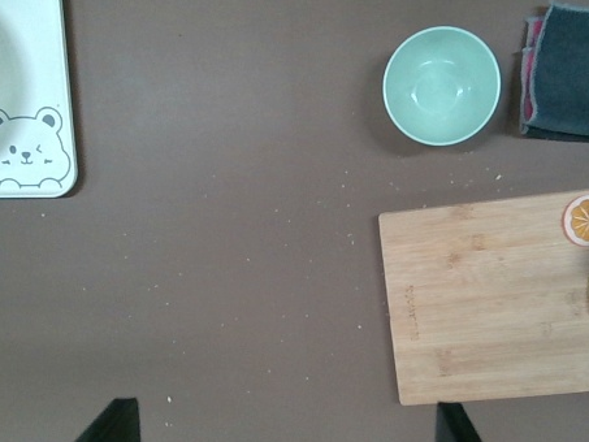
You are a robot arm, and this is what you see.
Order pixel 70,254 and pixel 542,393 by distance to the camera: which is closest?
pixel 542,393
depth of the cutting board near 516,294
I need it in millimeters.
564 mm
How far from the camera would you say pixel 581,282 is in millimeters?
550 mm
